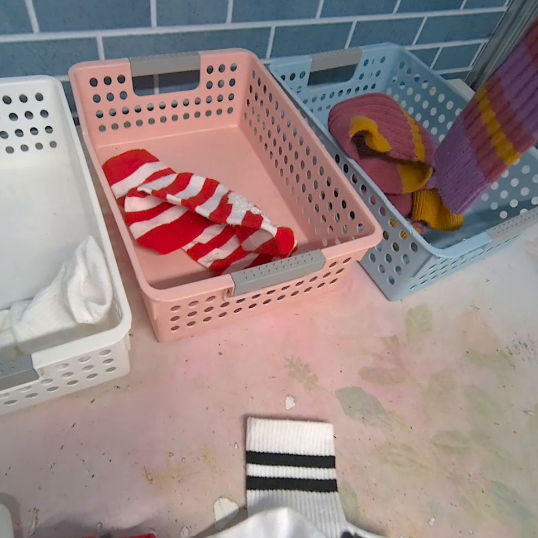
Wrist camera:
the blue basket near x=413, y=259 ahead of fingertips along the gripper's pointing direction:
26.5 centimetres
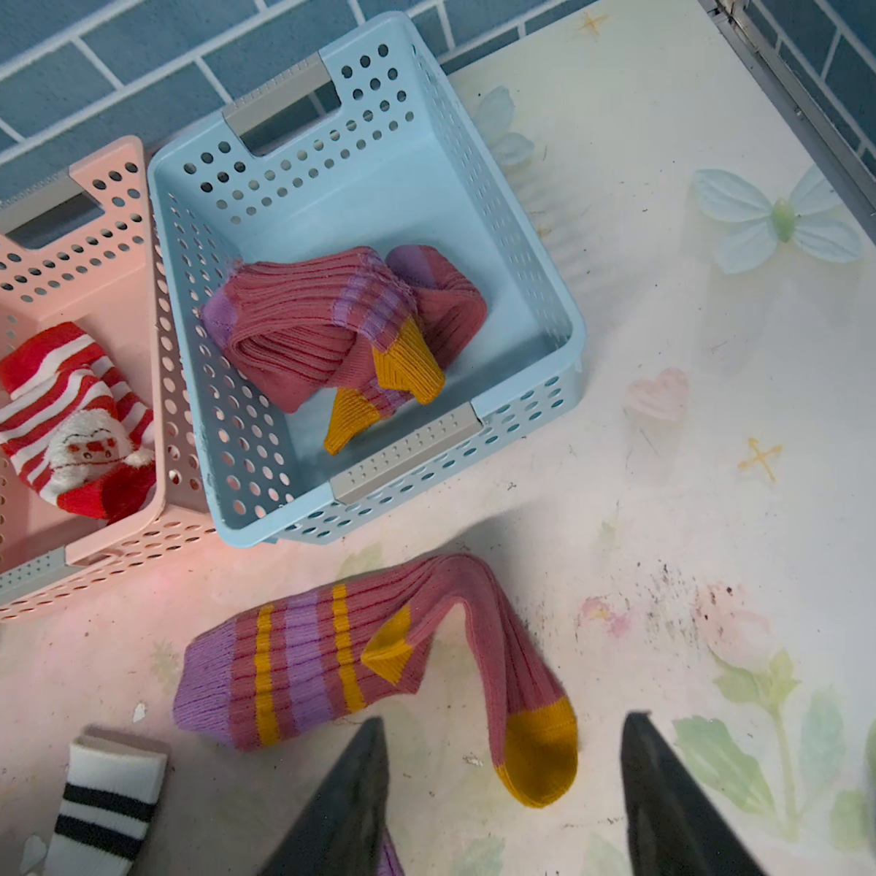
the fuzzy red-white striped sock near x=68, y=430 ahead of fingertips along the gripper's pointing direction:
23.7 centimetres
